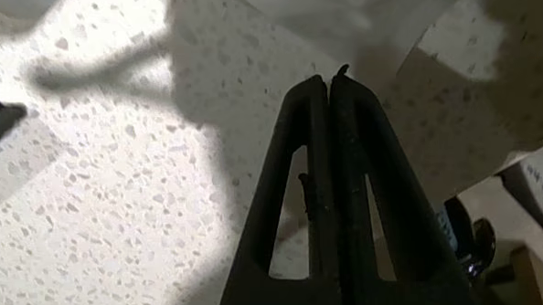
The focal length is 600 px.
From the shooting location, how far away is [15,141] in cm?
21.0

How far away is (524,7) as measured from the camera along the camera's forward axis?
156 mm

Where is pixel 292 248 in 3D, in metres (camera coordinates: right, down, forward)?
(0.008, 0.035, 0.221)

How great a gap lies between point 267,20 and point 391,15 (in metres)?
0.036

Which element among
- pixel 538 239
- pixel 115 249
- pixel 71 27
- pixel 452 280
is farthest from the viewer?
pixel 538 239

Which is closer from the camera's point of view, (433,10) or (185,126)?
(433,10)

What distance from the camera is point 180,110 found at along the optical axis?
0.631 ft

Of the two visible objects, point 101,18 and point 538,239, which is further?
point 538,239

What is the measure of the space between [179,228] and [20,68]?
0.079 metres

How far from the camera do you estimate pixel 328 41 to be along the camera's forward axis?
0.531ft

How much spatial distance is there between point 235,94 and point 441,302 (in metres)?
0.118

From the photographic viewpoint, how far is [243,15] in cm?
17.0

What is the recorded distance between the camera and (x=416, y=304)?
8.0 centimetres

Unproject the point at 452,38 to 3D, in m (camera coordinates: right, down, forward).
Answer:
(0.050, -0.032, 0.165)

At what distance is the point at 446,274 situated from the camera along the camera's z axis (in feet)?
0.276

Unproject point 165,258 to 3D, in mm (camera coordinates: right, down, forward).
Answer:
(-41, 41, 233)

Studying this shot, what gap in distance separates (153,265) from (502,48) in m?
0.151

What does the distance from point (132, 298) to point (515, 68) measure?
17.3 cm

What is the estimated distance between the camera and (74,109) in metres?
0.199

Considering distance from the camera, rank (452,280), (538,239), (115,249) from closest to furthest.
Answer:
(452,280) < (115,249) < (538,239)

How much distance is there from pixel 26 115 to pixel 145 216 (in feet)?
0.181

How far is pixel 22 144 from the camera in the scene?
8.30 inches

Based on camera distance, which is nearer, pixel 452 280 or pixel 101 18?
pixel 452 280
